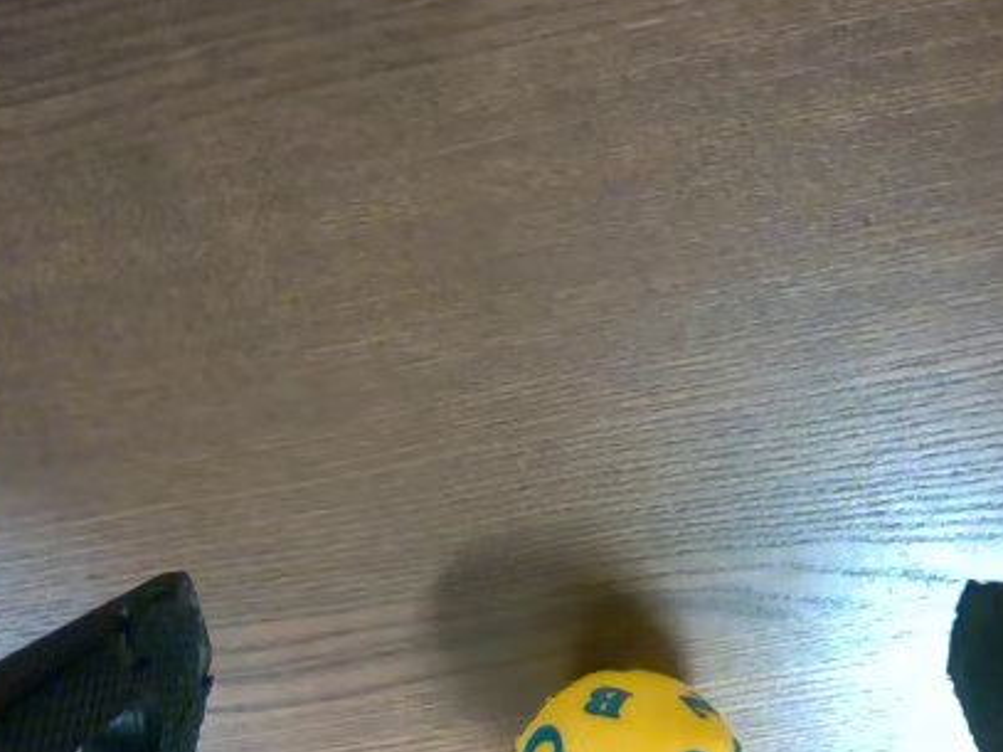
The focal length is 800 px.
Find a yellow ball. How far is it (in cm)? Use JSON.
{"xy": [627, 723], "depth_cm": 19.3}
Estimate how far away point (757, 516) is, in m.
0.228
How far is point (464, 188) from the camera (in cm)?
21.1
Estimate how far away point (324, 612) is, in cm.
23.3
